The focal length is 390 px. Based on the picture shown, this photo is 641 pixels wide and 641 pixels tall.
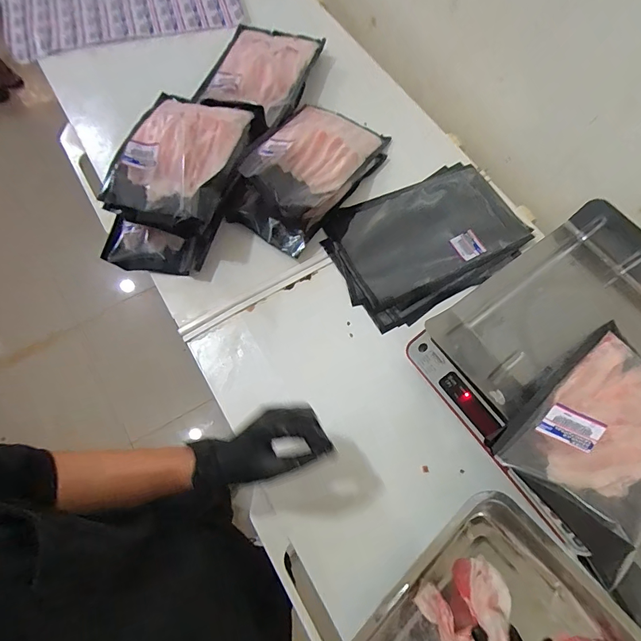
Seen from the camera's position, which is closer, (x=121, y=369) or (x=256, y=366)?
(x=256, y=366)

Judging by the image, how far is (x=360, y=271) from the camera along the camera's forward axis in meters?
0.660

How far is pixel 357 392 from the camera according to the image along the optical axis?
2.003ft

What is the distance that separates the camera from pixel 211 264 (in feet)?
2.190

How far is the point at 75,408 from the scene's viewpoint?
80.87 inches

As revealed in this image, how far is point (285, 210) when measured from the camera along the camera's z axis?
66.7 cm

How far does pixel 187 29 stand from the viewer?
3.008ft

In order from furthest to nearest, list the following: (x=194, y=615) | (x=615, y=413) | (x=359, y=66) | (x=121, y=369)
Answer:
1. (x=121, y=369)
2. (x=359, y=66)
3. (x=615, y=413)
4. (x=194, y=615)

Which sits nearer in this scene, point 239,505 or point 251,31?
point 239,505

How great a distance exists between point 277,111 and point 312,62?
0.170 m

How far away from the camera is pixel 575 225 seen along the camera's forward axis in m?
0.587

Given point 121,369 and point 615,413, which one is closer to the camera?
point 615,413

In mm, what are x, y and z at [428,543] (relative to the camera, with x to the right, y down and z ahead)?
(144, 298, 517)

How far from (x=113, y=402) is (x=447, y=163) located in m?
2.092

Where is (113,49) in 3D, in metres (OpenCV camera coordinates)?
(-0.438, -0.573, 0.821)

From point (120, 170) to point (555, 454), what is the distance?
707mm

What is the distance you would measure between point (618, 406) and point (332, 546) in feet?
1.338

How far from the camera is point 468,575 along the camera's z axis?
1.647 feet

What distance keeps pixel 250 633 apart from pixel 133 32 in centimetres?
110.4

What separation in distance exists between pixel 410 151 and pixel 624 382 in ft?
1.815

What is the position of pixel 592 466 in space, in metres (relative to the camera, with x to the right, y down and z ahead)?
(0.306, 0.164, 0.437)

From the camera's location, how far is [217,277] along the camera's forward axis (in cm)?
66.5

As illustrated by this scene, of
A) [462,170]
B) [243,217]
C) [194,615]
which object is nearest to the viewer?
[194,615]
